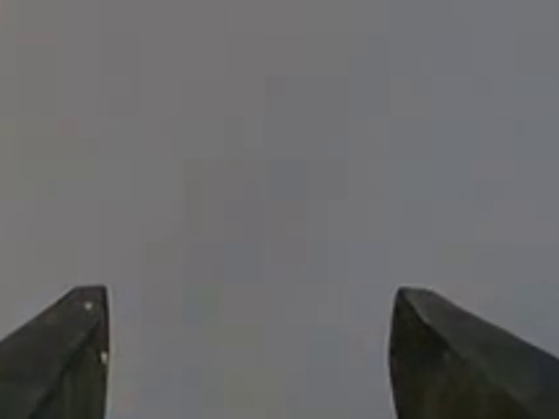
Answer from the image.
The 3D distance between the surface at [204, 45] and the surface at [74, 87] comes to 24 mm.
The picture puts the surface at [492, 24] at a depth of 163 mm.
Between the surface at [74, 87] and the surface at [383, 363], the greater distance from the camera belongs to the surface at [74, 87].
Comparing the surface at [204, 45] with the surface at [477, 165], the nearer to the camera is the surface at [204, 45].
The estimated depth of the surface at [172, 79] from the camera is 147 mm.
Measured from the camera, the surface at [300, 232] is 166 mm away.
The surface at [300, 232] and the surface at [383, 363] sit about 69 mm from each other.
